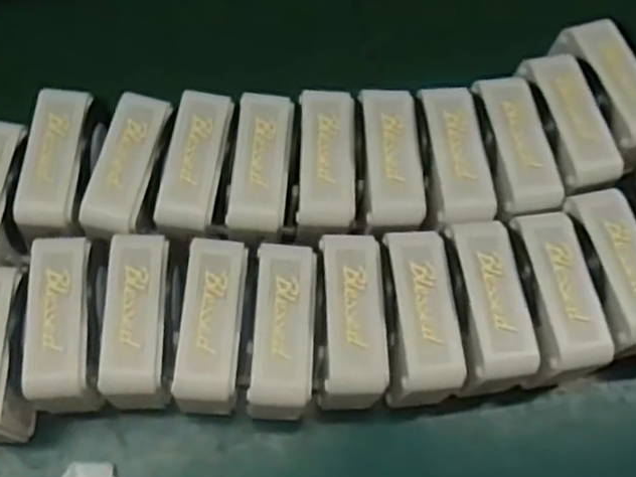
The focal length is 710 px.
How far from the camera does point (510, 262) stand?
0.550 metres

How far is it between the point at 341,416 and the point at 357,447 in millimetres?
28

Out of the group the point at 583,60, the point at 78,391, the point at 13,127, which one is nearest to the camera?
the point at 78,391

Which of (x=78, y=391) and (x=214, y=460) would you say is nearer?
(x=78, y=391)

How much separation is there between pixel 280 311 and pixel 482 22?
0.428 meters

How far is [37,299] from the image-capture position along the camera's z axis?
513 millimetres

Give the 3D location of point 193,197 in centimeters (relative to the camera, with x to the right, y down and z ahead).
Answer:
(-9.8, -3.2, 55.2)

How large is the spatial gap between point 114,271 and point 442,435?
29.9 centimetres

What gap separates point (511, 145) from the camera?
586mm

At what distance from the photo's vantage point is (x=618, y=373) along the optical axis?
2.066 ft

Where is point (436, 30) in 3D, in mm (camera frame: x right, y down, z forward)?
(124, -219, 755)

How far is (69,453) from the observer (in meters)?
0.570

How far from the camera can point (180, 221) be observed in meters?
0.554

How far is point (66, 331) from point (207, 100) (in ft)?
0.721

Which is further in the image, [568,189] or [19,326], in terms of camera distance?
[568,189]

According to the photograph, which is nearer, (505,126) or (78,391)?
(78,391)

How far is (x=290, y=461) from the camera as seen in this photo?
58.0 cm

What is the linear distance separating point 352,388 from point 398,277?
0.299 feet

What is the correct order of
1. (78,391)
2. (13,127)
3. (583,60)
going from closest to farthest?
(78,391) < (13,127) < (583,60)

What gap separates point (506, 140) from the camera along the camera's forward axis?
58.8 cm

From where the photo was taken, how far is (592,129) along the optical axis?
0.598 m

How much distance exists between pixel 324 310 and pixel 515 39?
0.430 meters

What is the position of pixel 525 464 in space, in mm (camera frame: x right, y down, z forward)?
(168, 183, 585)
